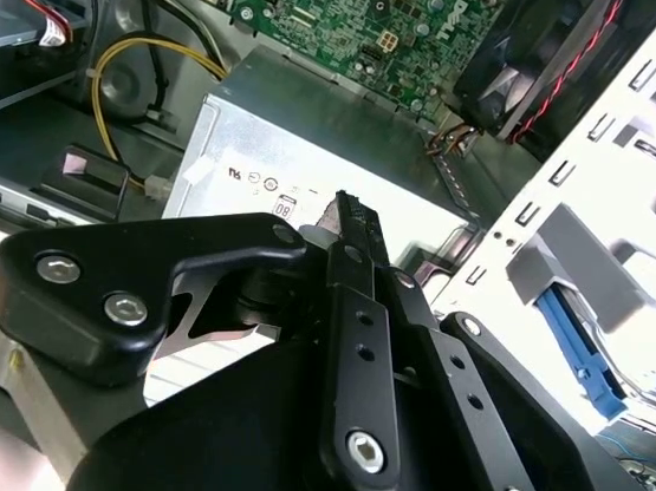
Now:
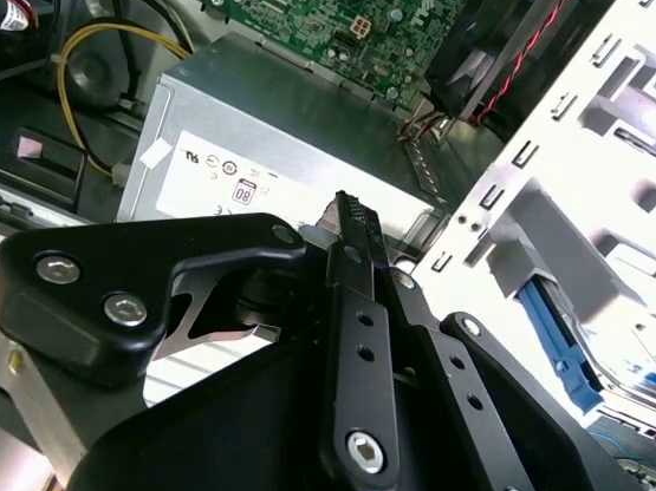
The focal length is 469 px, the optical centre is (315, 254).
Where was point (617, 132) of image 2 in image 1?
[638, 144]
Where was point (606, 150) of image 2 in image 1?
[628, 162]
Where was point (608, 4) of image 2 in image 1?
[648, 31]
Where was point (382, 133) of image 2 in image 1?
[406, 144]
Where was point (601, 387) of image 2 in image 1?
[624, 395]
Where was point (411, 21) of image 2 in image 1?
[437, 35]
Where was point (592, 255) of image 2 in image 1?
[613, 265]
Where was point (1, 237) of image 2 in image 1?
hidden
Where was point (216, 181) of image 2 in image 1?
[258, 196]
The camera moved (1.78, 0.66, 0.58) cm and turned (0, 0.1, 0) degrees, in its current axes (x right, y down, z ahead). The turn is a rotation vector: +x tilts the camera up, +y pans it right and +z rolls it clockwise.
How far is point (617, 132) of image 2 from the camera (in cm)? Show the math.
In image 1: (638, 144)
Lens distortion: small
With the camera's turn undone = (638, 144) rotated by (0, -0.1, 0) degrees = (637, 144)
Shift in x = 637 - 617 = 20 px
Pixels from centre = 637 - 315 = 322 px
Depth = (focal length * move right - pixels from centre * move ahead) / shift = (469 * 1.78 - 322 * 0.58) / 20 = (834.82 - 186.76) / 20 = 648.06 / 20 = 32.4 cm
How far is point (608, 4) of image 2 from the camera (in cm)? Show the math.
In image 1: (648, 31)
Lens distortion: small
With the camera's turn undone = (648, 31) rotated by (0, -0.1, 0) degrees = (647, 31)
Shift in x = 647 - 608 = 39 px
Pixels from centre = 647 - 315 = 332 px
Depth = (focal length * move right - pixels from centre * move ahead) / shift = (469 * 1.78 - 332 * 0.58) / 39 = (834.82 - 192.56) / 39 = 642.26 / 39 = 16.5 cm
